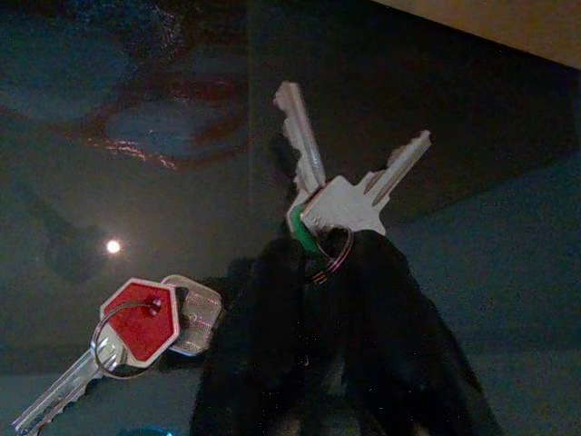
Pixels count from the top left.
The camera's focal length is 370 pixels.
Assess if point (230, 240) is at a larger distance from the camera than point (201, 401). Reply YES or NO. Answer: YES.
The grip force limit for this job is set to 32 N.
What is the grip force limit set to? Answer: The grip force limit is 32 N.
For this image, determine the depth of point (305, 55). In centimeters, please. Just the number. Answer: 12.6
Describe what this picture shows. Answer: Dark gripper fingers are at a ring of keys on a dark, shiny surface, with another ring of keys lying to the left.
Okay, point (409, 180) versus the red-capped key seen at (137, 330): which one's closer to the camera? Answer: red-capped key seen at (137, 330)
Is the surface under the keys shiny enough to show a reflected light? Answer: Yes, a bright spot of light is reflected on it.
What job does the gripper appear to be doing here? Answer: It seems to be picking up or putting down a set of keys.
